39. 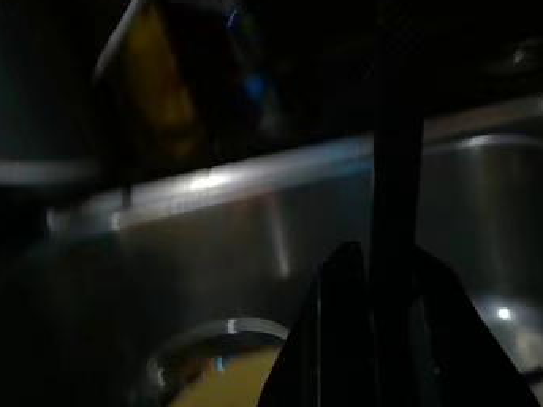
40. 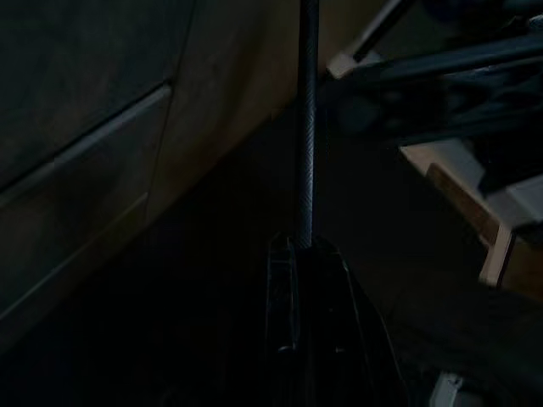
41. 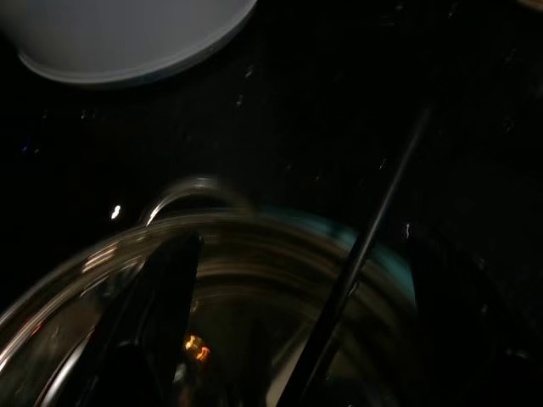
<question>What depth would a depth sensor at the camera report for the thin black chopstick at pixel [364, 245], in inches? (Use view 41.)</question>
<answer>Estimated at 4.8 inches.</answer>
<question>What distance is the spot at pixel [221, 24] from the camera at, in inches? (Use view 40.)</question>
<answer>Roughly 9.9 inches.</answer>
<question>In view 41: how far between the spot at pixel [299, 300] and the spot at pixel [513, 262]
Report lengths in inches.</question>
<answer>~4.5 inches</answer>
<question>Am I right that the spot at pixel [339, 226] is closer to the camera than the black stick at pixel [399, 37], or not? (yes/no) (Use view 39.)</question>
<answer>no</answer>
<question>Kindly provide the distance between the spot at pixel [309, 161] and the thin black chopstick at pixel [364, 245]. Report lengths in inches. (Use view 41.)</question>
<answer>Looks like 4.2 inches.</answer>
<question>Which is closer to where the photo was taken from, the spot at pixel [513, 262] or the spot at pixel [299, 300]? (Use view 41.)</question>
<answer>I'd say the spot at pixel [299, 300].</answer>
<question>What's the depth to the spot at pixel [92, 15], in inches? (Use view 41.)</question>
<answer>8.8 inches from the camera.</answer>
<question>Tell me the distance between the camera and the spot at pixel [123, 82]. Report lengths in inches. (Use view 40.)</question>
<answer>Around 8.0 inches.</answer>
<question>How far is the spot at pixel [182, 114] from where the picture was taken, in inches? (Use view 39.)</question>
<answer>The spot at pixel [182, 114] sits about 26.8 inches away.</answer>
